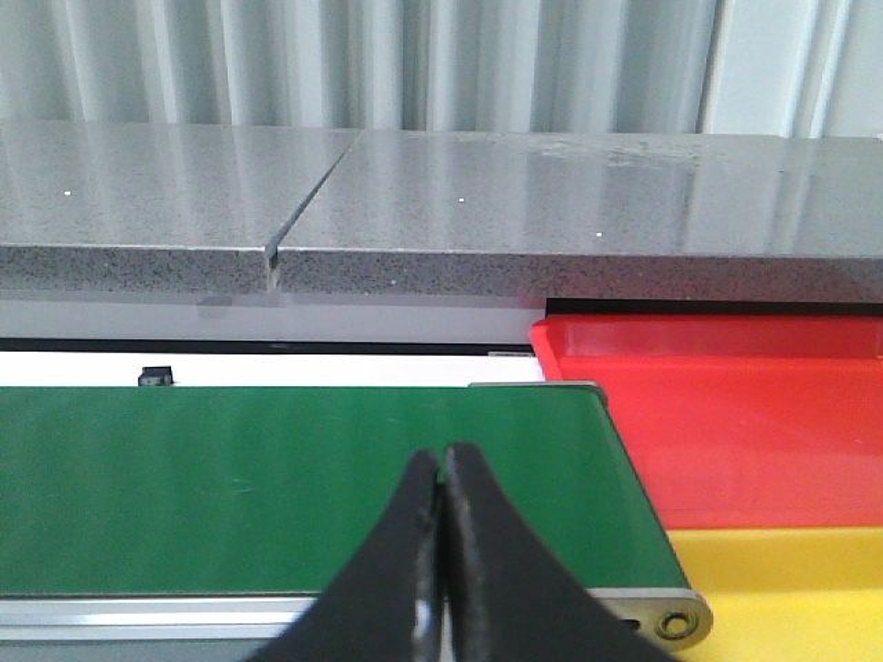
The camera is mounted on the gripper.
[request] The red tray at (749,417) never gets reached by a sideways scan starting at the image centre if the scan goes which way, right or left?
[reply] left
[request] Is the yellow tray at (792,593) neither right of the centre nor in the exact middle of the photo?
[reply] no
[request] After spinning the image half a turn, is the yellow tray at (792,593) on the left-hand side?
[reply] yes
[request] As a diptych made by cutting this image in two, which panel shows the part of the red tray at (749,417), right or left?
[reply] right
